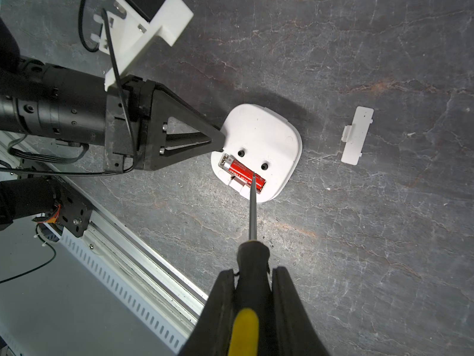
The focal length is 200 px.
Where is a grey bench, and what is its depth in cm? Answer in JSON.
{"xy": [403, 215], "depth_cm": 21.6}
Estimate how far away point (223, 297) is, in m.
0.07
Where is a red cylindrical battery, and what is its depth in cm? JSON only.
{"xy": [243, 172], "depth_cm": 23.1}
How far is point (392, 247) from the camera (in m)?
0.22
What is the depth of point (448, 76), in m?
0.19
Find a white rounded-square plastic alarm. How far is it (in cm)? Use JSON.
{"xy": [262, 135], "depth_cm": 21.7}
